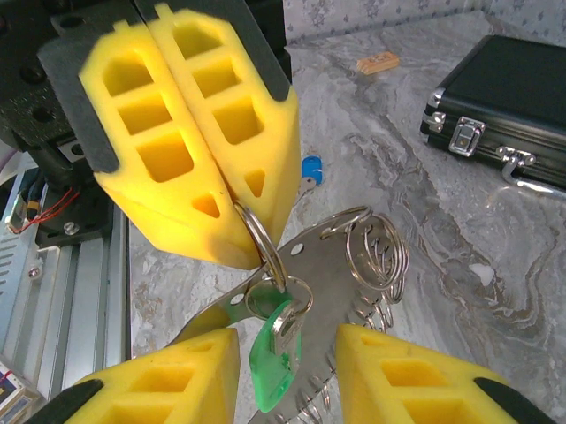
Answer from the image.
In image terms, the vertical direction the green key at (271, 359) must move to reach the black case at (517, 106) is up.
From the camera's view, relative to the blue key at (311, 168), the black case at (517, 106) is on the right.
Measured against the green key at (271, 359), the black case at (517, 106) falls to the right in the image.
